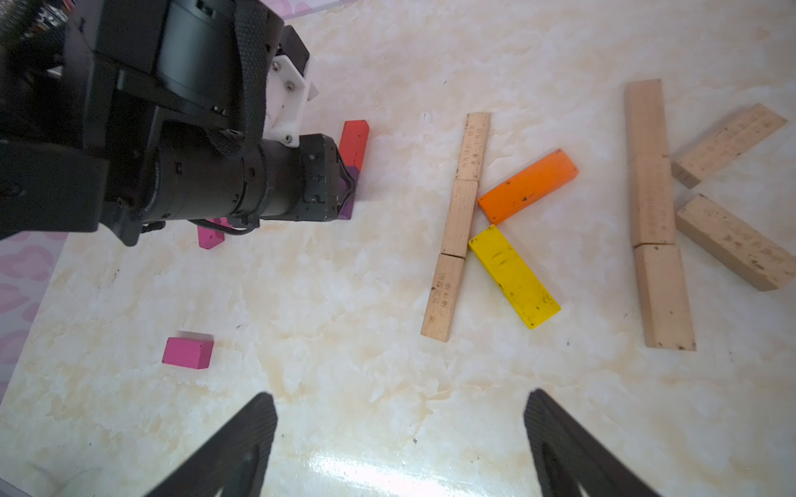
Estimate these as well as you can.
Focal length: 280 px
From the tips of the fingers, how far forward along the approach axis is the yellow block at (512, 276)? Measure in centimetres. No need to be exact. 15 cm from the fingertips.
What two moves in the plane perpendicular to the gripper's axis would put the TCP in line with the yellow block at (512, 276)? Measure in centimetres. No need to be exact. It's 10 cm right and 4 cm down in the gripper's frame.
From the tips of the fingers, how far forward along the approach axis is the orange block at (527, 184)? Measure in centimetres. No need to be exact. 20 cm from the fingertips.
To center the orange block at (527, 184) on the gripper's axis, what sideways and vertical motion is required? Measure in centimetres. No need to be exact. To center the orange block at (527, 184) on the tool axis, the gripper moves 13 cm right and 2 cm up.
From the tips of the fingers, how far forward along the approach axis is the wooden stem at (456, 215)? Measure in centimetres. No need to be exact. 20 cm from the fingertips.
